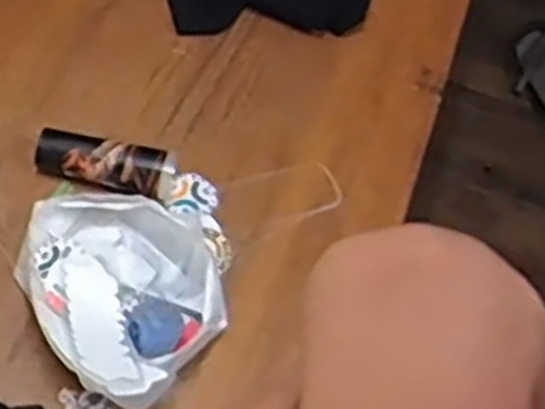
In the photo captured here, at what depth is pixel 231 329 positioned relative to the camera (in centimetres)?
92.1

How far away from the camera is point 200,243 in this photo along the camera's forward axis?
91.5 cm

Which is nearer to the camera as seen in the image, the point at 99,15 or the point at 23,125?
the point at 23,125

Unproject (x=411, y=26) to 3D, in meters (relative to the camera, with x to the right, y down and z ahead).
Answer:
(0.161, -0.212, 1.170)

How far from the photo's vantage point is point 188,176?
0.999m

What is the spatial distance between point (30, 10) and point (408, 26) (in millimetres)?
448

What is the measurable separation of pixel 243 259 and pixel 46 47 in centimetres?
35.2

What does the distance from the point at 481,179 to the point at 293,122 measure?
43.02 inches

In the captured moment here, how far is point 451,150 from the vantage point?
6.827ft

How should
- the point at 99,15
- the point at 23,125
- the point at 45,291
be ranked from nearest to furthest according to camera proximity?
the point at 45,291 < the point at 23,125 < the point at 99,15

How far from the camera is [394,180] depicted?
1077mm

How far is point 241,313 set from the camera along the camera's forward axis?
931mm

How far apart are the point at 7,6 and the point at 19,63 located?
7.4 centimetres

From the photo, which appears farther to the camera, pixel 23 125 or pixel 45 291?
pixel 23 125

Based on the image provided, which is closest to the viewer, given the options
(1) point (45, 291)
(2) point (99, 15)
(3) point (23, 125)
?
(1) point (45, 291)

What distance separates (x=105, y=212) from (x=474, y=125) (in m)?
1.287

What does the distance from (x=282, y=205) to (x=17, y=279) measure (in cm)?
28.3

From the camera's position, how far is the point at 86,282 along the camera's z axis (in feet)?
2.945

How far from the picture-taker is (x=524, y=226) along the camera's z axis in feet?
6.803

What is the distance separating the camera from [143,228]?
923 mm

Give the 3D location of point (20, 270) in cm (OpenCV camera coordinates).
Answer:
(-24.2, 6.4, 89.3)

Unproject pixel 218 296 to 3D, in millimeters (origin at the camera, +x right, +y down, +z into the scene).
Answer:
(-52, 86, 891)
